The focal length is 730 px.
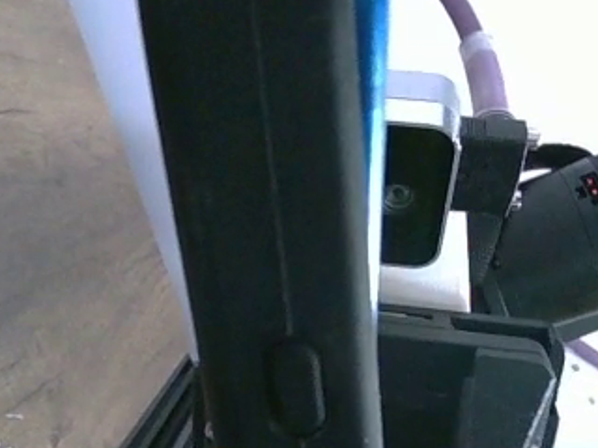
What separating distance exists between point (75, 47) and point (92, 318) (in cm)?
27.7

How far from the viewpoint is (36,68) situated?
595mm

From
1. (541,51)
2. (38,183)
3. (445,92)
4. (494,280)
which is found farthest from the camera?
(541,51)

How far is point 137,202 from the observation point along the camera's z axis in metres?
0.72

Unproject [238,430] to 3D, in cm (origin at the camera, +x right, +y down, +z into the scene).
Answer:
(-0.5, 1.7, 5.7)

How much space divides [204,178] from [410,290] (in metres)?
0.19

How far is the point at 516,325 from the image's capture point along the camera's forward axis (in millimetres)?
195

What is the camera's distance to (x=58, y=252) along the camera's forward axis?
532 millimetres

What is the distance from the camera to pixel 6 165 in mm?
501

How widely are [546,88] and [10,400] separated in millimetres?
573

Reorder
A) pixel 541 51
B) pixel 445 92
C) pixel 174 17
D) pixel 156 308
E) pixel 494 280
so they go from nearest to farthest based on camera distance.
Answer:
pixel 174 17, pixel 445 92, pixel 494 280, pixel 156 308, pixel 541 51

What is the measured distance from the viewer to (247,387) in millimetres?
56

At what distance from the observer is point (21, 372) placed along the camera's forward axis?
0.44 m

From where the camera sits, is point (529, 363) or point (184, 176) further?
point (529, 363)

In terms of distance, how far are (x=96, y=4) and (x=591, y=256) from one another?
2.084ft

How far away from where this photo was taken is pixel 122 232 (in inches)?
26.01

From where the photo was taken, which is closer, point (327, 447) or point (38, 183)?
point (327, 447)

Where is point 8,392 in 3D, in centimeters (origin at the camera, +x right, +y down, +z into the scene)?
(-16.9, 9.8, 41.5)

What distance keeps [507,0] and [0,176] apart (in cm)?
49.6

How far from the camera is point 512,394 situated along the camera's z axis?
0.544 ft

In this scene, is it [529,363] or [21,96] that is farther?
[21,96]

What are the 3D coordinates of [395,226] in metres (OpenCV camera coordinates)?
(0.024, 0.001, 0.185)

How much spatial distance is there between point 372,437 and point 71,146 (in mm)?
594
